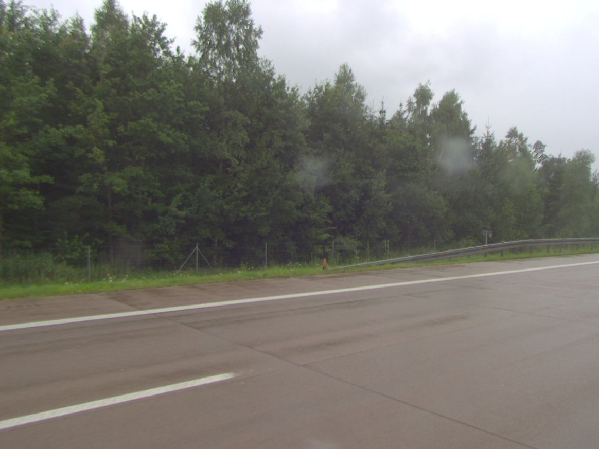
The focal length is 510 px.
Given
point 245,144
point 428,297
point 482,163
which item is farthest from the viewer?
point 482,163

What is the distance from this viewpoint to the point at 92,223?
26.3 meters

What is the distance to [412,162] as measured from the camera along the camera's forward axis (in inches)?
1545

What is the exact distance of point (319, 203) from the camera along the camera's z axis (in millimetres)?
33212

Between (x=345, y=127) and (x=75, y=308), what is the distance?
3251 centimetres

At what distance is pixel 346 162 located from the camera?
114ft

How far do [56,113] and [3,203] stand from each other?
803 cm

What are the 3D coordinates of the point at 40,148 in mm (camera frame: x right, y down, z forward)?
(-11604, -3296, 23072)

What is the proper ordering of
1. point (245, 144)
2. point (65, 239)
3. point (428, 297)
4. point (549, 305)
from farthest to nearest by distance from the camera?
1. point (245, 144)
2. point (65, 239)
3. point (428, 297)
4. point (549, 305)

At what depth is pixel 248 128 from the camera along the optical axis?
3108cm

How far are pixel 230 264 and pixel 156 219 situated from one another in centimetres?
563

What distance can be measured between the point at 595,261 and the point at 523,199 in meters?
34.1

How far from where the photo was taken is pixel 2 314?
8069mm

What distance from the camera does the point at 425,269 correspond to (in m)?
16.0

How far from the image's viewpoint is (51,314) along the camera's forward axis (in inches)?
317

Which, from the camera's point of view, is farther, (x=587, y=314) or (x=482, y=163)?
(x=482, y=163)

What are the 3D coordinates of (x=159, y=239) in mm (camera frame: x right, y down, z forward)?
(-7912, 833, 29027)

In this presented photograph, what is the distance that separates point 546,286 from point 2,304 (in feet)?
38.0

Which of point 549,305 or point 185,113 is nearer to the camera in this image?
point 549,305

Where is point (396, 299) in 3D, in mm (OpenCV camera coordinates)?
(1855, 1378, 9751)

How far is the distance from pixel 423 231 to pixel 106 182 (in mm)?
24790

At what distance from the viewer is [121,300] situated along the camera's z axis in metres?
9.53

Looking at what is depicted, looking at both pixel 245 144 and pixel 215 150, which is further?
pixel 245 144
